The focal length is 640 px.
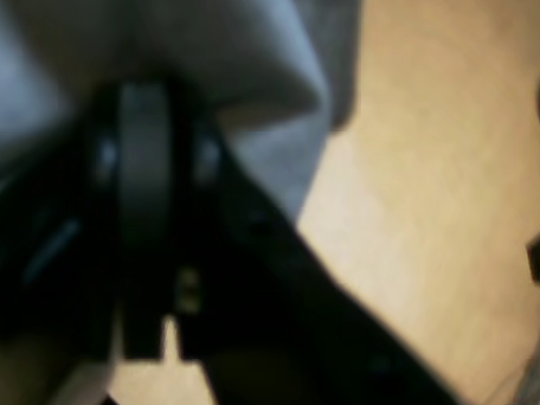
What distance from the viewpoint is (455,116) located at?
1308mm

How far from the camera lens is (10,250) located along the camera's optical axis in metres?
0.075

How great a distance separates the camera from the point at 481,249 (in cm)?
141.3

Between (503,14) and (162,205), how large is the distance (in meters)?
1.386

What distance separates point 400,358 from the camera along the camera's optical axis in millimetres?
70

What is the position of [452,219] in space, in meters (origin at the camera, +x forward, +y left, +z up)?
(1.344, -0.344, -0.032)

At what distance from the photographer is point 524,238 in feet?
4.903

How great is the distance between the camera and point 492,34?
134.0 cm

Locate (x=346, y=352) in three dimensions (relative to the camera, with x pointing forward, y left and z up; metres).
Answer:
(0.069, -0.007, -0.015)

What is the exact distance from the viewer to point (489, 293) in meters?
1.451

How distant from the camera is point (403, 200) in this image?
4.119 feet

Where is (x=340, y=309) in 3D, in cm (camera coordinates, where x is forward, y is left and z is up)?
(7.4, -0.7, -1.2)

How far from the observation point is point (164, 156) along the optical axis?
3.84 inches
